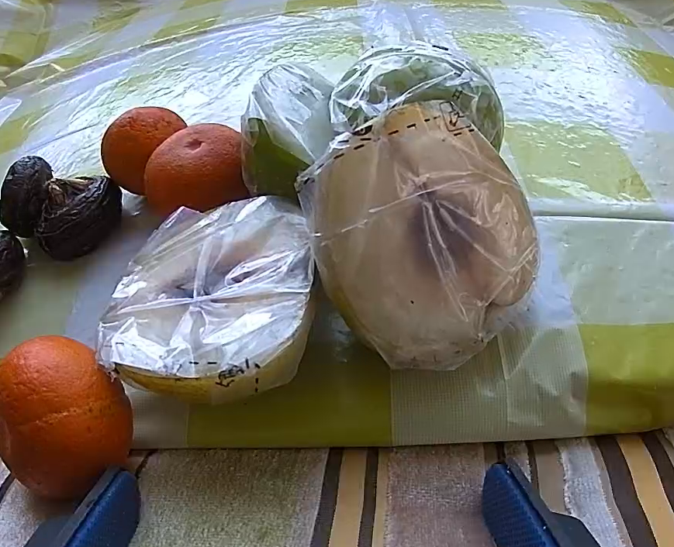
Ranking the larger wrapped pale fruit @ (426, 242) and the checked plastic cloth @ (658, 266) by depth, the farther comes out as the checked plastic cloth.
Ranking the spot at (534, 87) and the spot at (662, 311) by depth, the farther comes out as the spot at (534, 87).
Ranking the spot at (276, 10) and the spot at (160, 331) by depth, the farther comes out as the spot at (276, 10).
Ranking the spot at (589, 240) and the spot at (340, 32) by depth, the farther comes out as the spot at (340, 32).
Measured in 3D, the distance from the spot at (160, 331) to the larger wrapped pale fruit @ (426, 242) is 6.5 cm.
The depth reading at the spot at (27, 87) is 34.2 cm.
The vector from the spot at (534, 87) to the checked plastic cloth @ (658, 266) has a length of 12.2 cm.
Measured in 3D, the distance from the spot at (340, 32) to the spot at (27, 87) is 28.2 cm.
